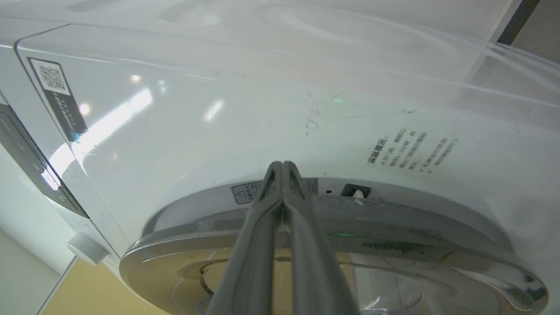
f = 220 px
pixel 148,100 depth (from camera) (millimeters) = 128
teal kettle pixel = can't see any teal kettle
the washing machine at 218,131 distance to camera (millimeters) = 138
